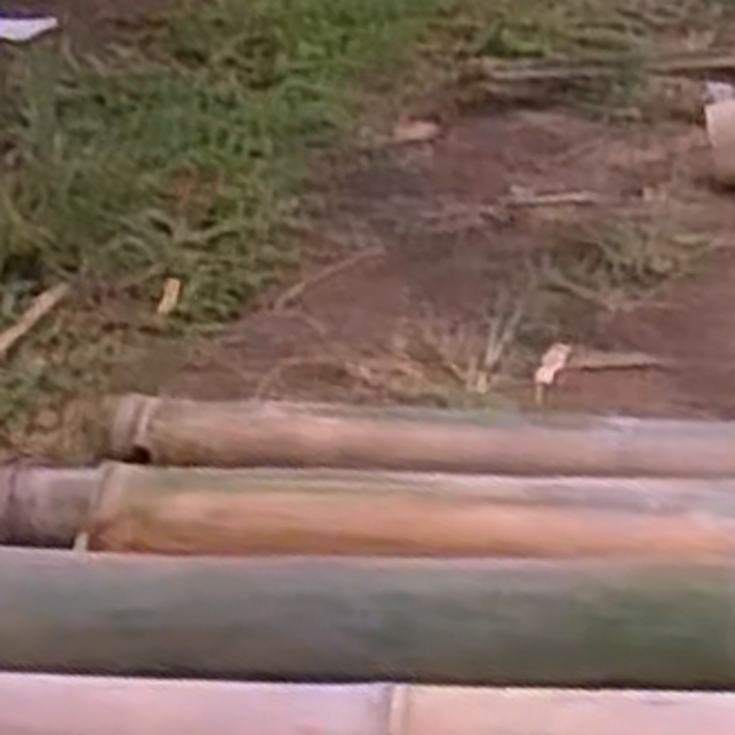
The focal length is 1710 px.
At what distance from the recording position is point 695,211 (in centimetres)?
162.7

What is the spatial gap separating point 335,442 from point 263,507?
0.256 meters

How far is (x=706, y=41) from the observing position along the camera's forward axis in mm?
1960

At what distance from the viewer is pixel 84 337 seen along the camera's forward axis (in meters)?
1.547

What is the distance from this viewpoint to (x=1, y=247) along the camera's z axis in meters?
1.648

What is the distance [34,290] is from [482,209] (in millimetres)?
444

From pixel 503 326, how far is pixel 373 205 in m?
0.281

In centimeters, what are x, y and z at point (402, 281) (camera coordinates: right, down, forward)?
(3.2, -8.0, 158.9)

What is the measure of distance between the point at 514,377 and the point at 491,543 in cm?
40.0

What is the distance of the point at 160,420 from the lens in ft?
4.367

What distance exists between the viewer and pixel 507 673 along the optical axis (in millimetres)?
805

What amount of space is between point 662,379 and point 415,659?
658 mm

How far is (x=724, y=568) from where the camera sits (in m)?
0.776

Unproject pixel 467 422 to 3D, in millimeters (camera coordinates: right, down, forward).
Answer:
(79, 44, 1360)

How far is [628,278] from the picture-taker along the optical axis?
1.517 metres

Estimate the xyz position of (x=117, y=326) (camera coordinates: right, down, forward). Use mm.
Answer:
(-228, -38, 1559)

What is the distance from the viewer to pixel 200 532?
3.519 ft
